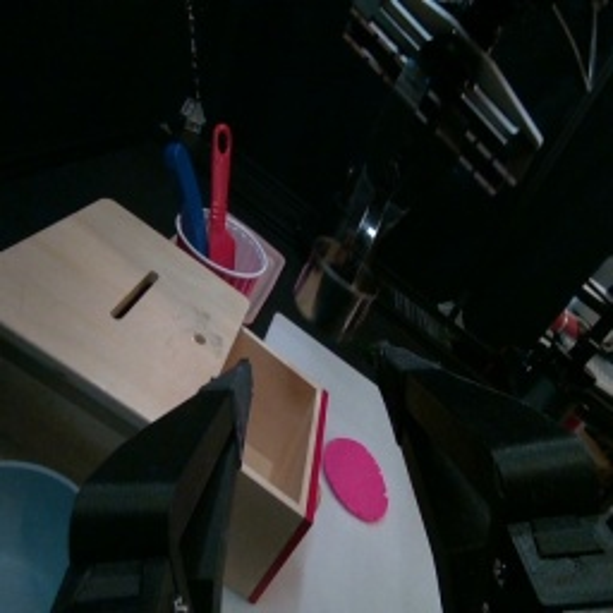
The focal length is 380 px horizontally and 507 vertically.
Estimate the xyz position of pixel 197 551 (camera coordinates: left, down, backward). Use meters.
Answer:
(0.030, 0.051, -0.102)

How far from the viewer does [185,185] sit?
36.9cm

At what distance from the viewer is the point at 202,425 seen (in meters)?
0.094

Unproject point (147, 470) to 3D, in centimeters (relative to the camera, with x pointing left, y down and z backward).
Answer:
(3.3, 2.6, -7.7)

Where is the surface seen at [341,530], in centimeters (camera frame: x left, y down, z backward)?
(-3.3, 15.8, -35.1)

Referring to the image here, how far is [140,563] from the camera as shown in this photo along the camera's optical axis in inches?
2.73

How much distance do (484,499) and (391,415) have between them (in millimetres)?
56

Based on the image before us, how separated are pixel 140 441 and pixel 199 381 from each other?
0.533 feet

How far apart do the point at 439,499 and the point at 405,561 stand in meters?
0.299

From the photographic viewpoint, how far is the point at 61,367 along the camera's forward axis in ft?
0.684

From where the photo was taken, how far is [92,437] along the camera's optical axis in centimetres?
22.6

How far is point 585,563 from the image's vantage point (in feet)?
0.216

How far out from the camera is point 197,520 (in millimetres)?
106

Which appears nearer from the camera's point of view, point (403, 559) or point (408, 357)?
point (408, 357)

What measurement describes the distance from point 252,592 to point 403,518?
0.197 metres

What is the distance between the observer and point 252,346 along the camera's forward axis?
31.1 centimetres

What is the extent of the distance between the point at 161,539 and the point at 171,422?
0.030 m

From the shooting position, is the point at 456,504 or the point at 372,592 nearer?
the point at 456,504

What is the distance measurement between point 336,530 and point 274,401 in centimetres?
11.3

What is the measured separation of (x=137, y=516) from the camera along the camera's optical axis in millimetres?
70

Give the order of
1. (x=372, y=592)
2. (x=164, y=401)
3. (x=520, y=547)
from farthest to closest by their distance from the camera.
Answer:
(x=372, y=592) > (x=164, y=401) > (x=520, y=547)

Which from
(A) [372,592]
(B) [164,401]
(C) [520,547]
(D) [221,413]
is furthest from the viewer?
(A) [372,592]
